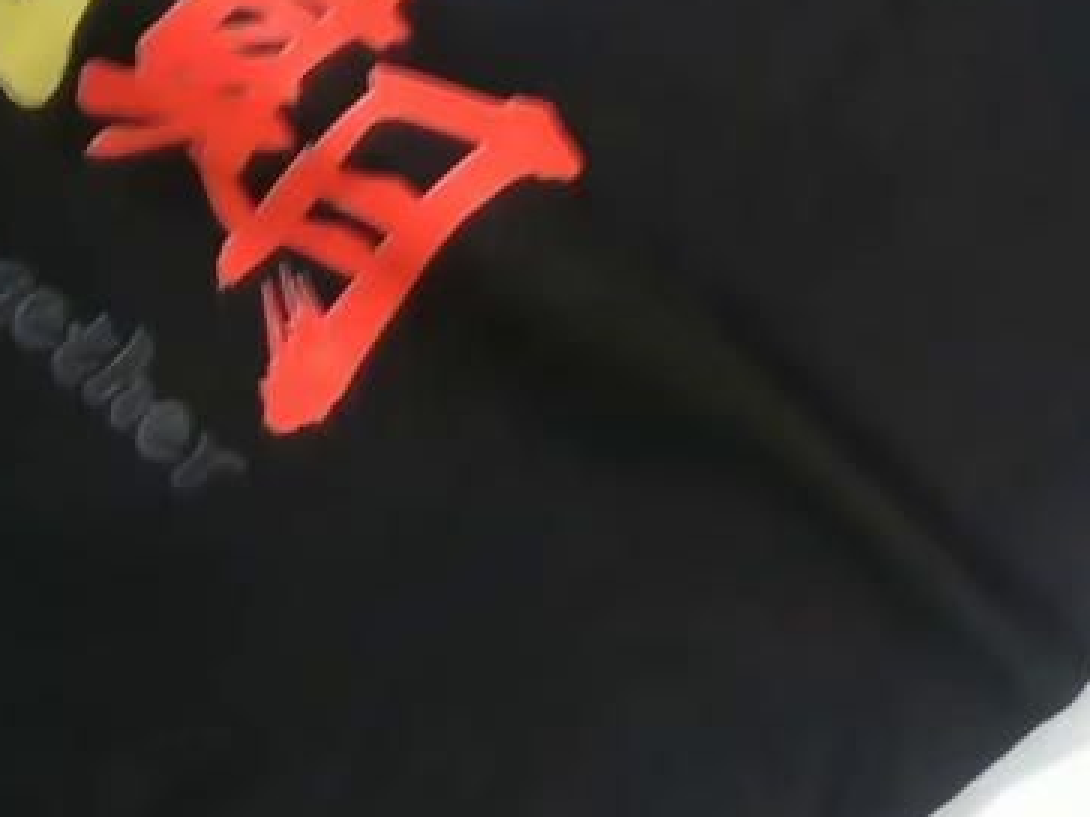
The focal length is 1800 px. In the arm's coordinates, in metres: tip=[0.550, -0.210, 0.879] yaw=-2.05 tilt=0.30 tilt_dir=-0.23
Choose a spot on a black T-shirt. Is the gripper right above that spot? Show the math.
Black T-shirt: pixel (466, 232)
Where the gripper would land: (646, 410)
Gap right in the image ≈ -0.026 m
Gap up in the image ≈ 0.027 m
Image right, in the arm's axes = (cos(yaw), sin(yaw)) = (cos(-2.05), sin(-2.05)) = (-0.461, -0.887)
Image up, in the arm's axes = (-sin(yaw), cos(yaw)) = (0.887, -0.461)
Move = gap right · image right + gap up · image up = -0.026 · (-0.461, -0.887) + 0.027 · (0.887, -0.461) = (0.036, 0.011) m
New position = tip + move = (0.550, -0.210) + (0.036, 0.011) = (0.586, -0.199) m
Length of the move = √(0.036² + 0.011²) = 0.038 m
Lined up (within 0.02 m)? 0.038 ≥ 0.02, so no
